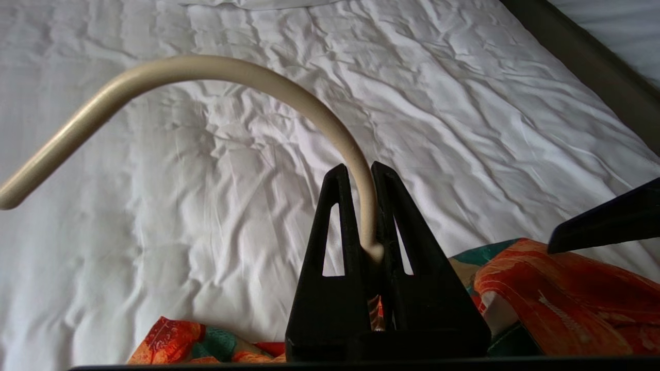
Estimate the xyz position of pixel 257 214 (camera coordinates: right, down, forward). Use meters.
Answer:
(-0.097, 0.033, 0.456)

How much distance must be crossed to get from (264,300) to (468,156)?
1.199 ft

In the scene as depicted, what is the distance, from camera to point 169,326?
1.160ft

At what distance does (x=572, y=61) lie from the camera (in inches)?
50.88

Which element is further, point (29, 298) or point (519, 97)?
point (519, 97)

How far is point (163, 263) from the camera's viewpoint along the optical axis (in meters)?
0.42

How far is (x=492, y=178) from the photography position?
495 mm

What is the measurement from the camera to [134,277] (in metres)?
0.41

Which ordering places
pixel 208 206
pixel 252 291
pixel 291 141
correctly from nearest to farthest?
1. pixel 252 291
2. pixel 208 206
3. pixel 291 141

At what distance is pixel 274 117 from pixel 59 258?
0.35 m

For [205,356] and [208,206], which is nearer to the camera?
[205,356]

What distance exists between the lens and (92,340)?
1.214 ft

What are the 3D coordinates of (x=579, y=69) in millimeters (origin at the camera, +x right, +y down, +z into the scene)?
(970, -464, 1274)

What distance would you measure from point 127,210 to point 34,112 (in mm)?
260

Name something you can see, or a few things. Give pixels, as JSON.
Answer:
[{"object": "hanger", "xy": [207, 69]}]

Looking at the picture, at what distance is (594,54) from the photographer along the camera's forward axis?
1.20m

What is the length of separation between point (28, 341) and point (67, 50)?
0.52 metres

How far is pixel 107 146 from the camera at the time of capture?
1.670 ft
